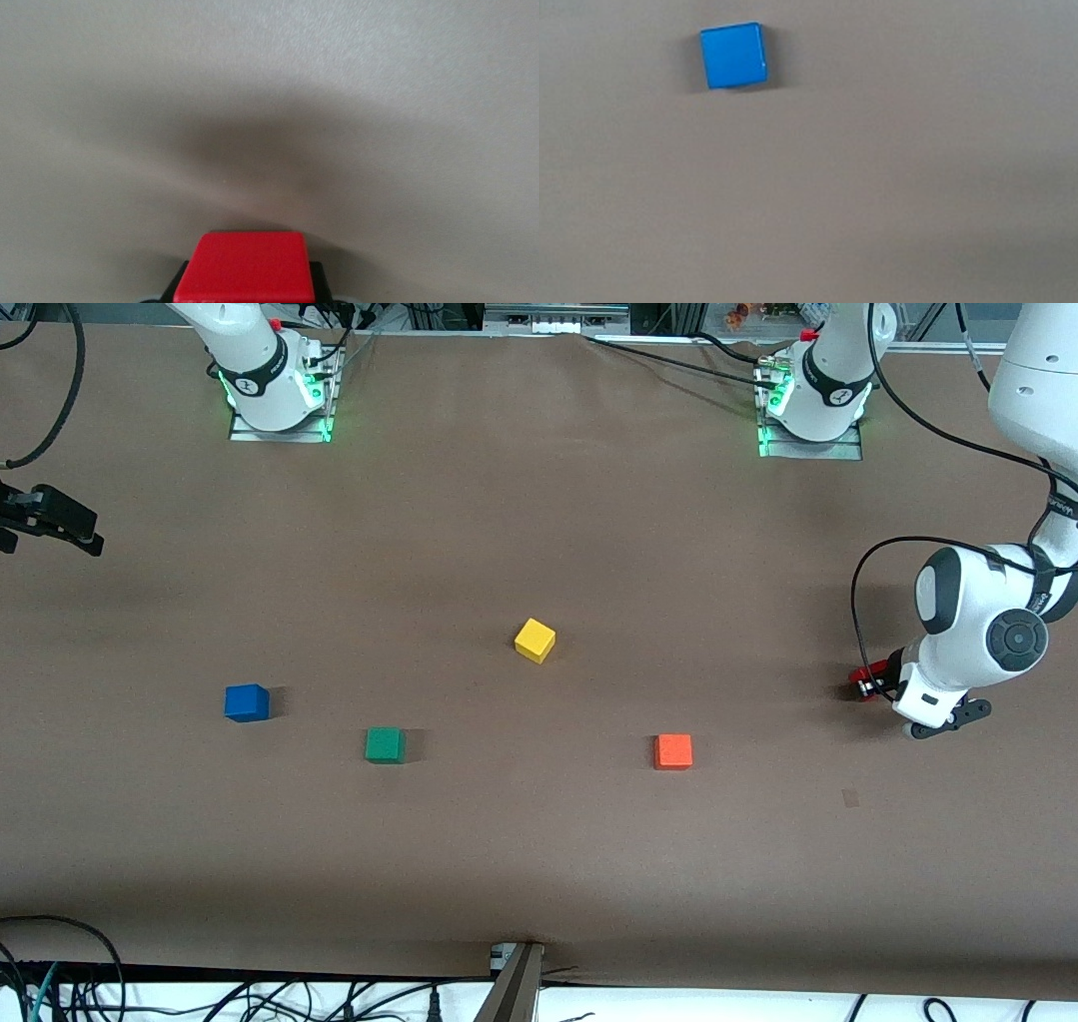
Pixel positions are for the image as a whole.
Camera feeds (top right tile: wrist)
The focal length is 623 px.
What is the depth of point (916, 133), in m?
0.571
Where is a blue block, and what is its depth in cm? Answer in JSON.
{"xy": [732, 55], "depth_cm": 51.7}
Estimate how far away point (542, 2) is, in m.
0.560
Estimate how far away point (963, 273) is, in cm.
59.1
